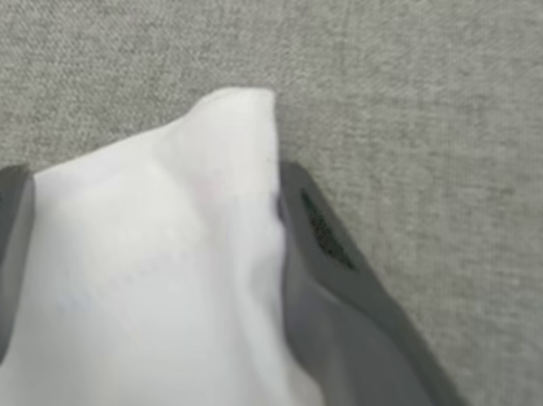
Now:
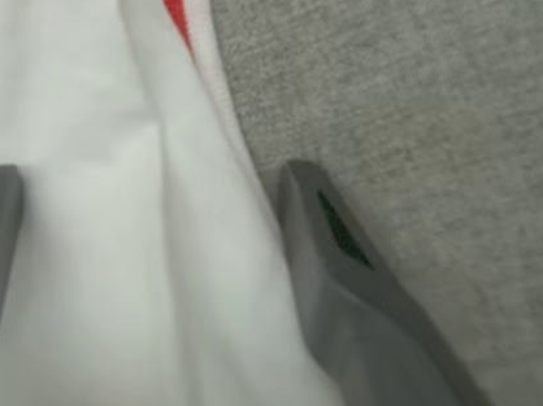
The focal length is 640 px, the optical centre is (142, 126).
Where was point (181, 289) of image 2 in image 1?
moved
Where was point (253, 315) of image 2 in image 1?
moved
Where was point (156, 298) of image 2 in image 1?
moved
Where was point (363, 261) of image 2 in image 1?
on the gripper
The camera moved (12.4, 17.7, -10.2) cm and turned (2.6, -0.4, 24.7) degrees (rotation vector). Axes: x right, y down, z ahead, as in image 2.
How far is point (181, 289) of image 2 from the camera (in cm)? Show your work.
In image 1: it moved, so can't triangulate
Estimated depth: about 9.1 cm
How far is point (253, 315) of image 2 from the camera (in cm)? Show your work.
In image 1: it moved, so can't triangulate
Estimated depth: about 8.9 cm
